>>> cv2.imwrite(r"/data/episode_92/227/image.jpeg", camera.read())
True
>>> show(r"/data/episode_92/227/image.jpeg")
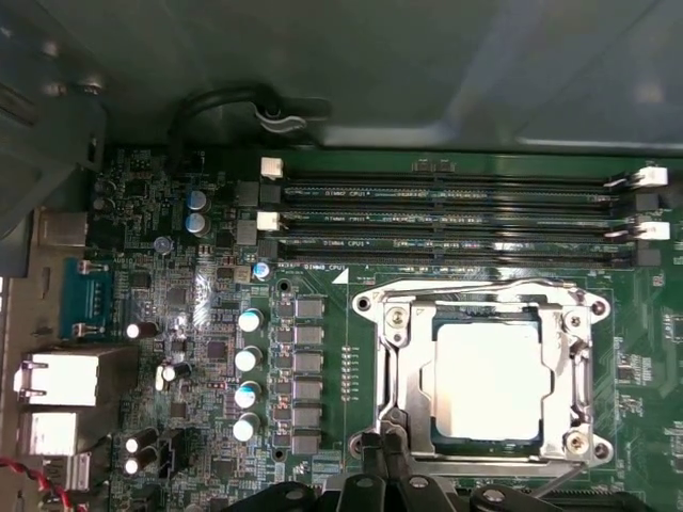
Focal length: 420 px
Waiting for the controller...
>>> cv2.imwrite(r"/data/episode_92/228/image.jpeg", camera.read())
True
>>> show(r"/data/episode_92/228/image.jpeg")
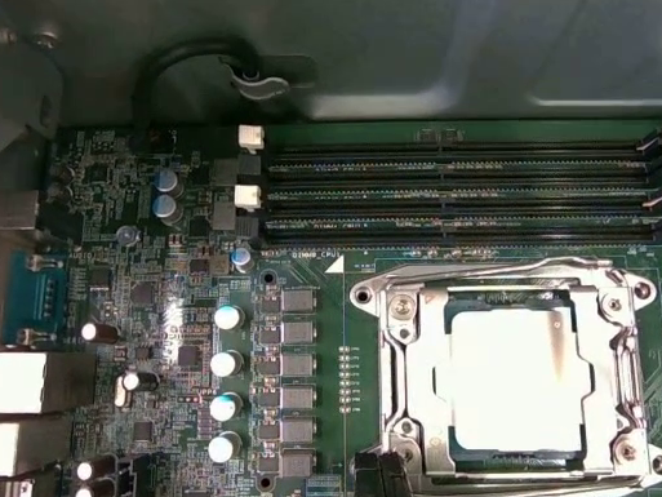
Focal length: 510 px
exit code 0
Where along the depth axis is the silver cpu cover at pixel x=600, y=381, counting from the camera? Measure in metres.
0.154 meters.
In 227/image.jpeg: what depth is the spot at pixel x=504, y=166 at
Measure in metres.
0.171 meters.
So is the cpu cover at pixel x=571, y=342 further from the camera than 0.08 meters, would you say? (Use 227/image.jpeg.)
Yes.
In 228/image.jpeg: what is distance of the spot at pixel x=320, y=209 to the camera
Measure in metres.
0.176 meters.
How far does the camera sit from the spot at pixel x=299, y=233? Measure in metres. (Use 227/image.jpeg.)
0.168 meters.
